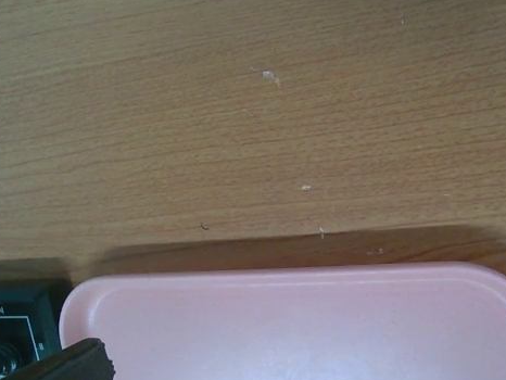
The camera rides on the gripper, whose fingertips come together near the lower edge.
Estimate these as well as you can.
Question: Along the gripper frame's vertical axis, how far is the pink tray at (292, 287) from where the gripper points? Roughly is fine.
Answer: Go 3cm down.

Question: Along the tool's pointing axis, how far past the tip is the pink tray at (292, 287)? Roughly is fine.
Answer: That'd be 8cm.

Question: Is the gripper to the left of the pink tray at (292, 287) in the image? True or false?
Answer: false

